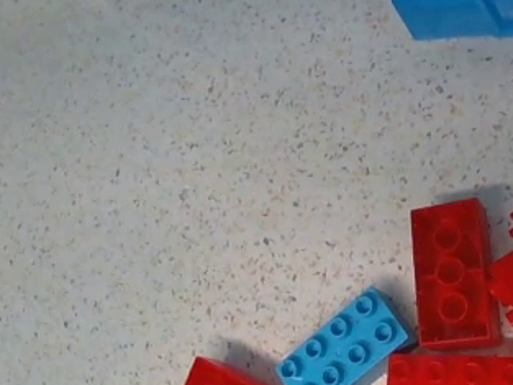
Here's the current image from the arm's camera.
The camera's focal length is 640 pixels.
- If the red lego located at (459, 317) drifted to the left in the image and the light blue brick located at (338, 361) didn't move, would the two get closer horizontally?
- Yes.
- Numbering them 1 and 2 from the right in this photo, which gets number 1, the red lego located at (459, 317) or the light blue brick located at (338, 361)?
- The red lego.
